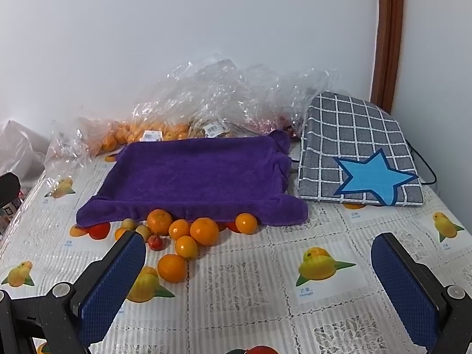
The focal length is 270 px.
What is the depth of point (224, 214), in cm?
41.4
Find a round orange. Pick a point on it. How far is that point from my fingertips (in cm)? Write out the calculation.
Where the fingertips would meet: at (259, 229), depth ≈ 12.9 cm
Round orange: at (204, 230), depth ≈ 36.7 cm
Ahead = object depth − fingertip depth = 36.7 − 12.9 = 23.8 cm
Right of the fingertips ≈ -7.6 cm
Down from the fingertips ≈ 7.0 cm
Distance = √(ahead² + right² + down²) = √(23.8² + (-7.6)² + 7.0²) = 25.9 cm
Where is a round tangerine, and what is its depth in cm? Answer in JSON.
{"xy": [179, 228], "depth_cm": 37.7}
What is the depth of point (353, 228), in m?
0.40
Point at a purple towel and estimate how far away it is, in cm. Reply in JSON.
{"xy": [218, 179], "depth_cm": 50.7}
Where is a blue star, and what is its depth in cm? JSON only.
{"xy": [372, 175], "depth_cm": 47.1}
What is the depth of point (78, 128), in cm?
55.1
